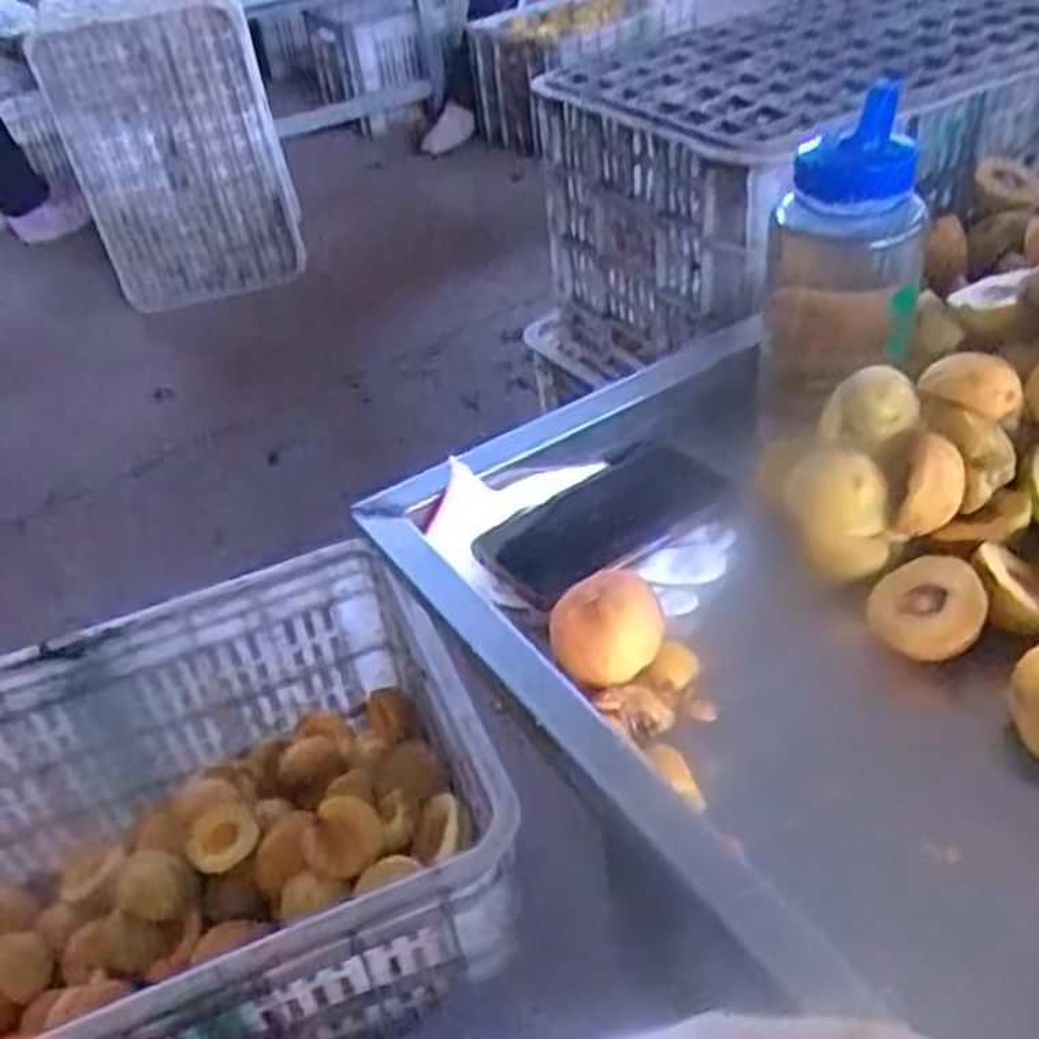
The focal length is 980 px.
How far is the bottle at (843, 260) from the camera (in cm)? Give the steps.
Opposite edges: (895, 81), (766, 441)
Physical size: about 23.5 cm
Size in the image = sqrt((895 - 766)^2 + (441 - 81)^2) = 382 px
Depth = focal length * physical size / size in the image = 980 * 23.5 / 382 = 60.3 cm
